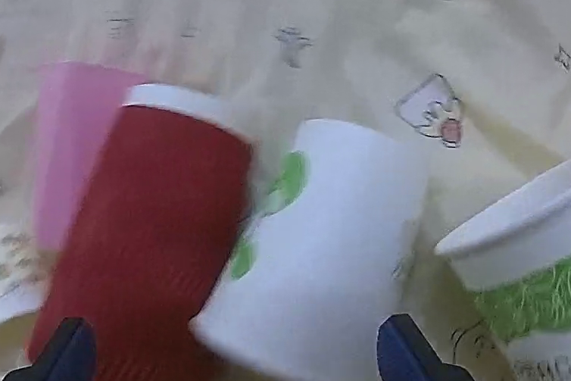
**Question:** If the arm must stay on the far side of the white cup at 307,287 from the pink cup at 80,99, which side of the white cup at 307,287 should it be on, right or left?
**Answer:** right

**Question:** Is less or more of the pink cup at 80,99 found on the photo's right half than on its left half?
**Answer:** less

